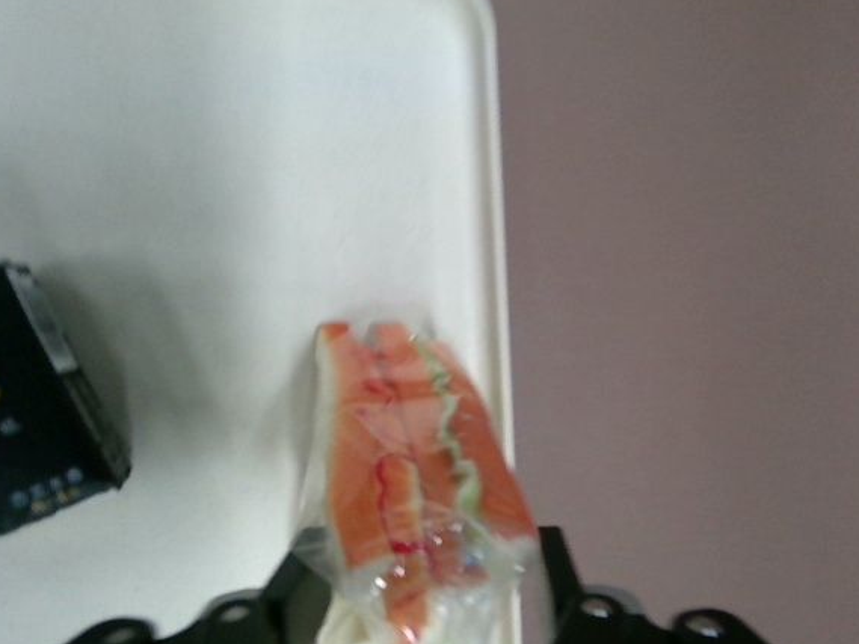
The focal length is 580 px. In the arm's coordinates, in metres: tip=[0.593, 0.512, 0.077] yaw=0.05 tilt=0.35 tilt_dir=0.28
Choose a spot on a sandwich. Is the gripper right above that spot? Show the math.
Sandwich: at (414, 501)
Where the gripper would land: (436, 548)
Offset right in the image ≈ -0.010 m
Offset up in the image ≈ 0.019 m
Image right, in the arm's axes = (cos(yaw), sin(yaw)) = (cos(0.05), sin(0.05)) = (0.999, 0.050)
Image up, in the arm's axes = (-sin(yaw), cos(yaw)) = (-0.050, 0.999)
Move = offset right × image right + offset up × image up = -0.010 × (0.999, 0.050) + 0.019 × (-0.050, 0.999) = (-0.011, 0.018) m
New position = tip + move = (0.593, 0.512) + (-0.011, 0.018) = (0.582, 0.530) m
Length of the move = √((-0.011)² + 0.018²) = 0.021 m
Lined up (within 0.02 m)? 0.021 ≥ 0.02, so no
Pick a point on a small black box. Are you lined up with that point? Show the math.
Small black box: at (44, 401)
Where the gripper would land: (436, 548)
Offset right in the image ≈ -0.100 m
Offset up in the image ≈ 0.040 m
Image right, in the arm's axes = (cos(yaw), sin(yaw)) = (cos(0.05), sin(0.05)) = (0.999, 0.050)
Image up, in the arm's axes = (-sin(yaw), cos(yaw)) = (-0.050, 0.999)
Move = offset right × image right + offset up × image up = -0.100 × (0.999, 0.050) + 0.040 × (-0.050, 0.999) = (-0.102, 0.035) m
New position = tip + move = (0.593, 0.512) + (-0.102, 0.035) = (0.491, 0.547) m
Length of the move = √((-0.102)² + 0.035²) = 0.108 m
Lined up (within 0.02 m)? 0.108 ≥ 0.02, so no
